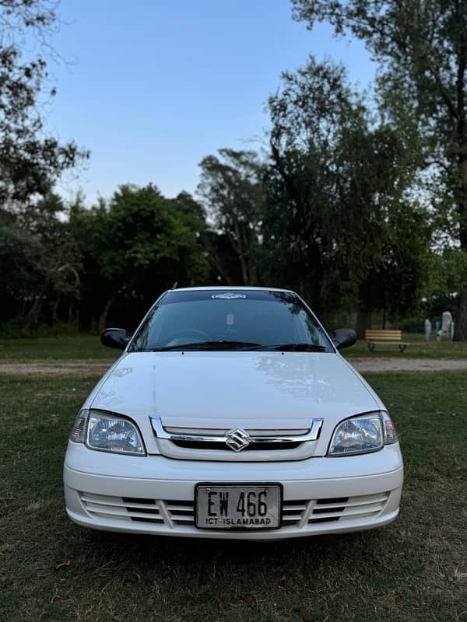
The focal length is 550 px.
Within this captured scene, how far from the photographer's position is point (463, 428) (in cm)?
583

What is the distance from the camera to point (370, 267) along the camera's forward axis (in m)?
15.1

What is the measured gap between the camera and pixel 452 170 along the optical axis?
21.3m

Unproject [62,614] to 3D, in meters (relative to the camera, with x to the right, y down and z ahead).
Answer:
(-0.72, 1.28, 2.33)

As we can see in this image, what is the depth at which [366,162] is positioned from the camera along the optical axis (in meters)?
14.4

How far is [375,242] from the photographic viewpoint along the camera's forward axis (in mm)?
14789

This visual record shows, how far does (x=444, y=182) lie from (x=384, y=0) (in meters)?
7.05

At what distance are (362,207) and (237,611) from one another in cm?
1319

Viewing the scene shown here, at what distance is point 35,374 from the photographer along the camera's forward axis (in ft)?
34.0

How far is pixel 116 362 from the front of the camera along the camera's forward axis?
11.9 feet

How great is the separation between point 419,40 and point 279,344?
2058 centimetres

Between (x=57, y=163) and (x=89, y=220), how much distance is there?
54.0 feet

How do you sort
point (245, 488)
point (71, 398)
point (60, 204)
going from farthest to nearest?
point (60, 204)
point (71, 398)
point (245, 488)

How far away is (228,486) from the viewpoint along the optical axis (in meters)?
2.40

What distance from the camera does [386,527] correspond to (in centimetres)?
327

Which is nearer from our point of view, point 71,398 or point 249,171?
point 71,398

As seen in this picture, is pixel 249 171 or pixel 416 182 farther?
pixel 249 171

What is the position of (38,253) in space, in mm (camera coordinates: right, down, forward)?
(-6178, -1813, 17531)

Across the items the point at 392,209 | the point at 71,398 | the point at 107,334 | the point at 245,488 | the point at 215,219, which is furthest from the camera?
the point at 215,219

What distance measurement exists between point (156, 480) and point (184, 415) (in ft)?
1.06

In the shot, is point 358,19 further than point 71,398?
Yes

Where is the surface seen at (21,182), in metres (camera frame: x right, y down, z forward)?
(-6.58, -3.99, 17.16)

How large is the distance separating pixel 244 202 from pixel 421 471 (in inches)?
1640
